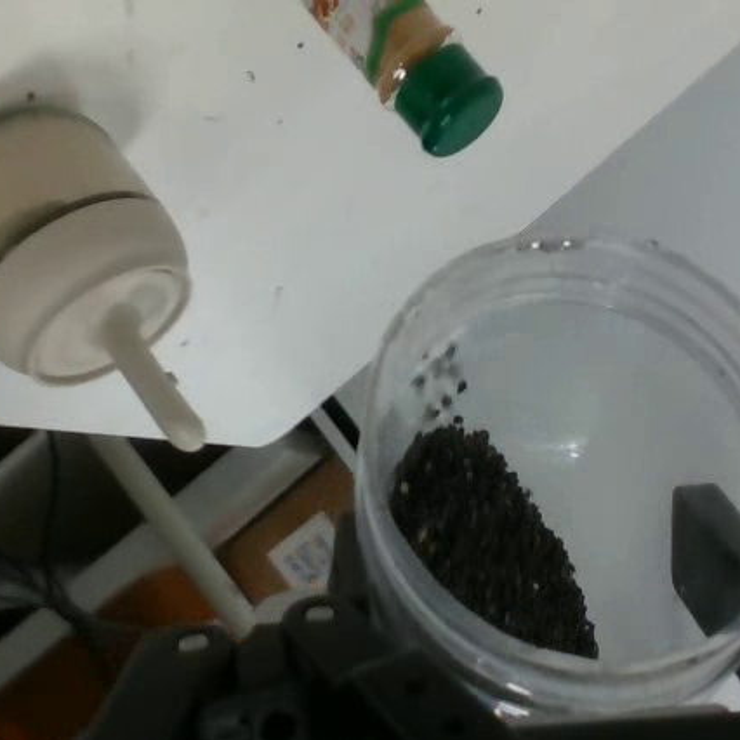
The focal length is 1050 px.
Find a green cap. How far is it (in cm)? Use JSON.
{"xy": [449, 99], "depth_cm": 37.3}
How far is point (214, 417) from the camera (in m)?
0.79
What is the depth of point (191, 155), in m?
0.48
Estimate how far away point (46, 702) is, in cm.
137.0
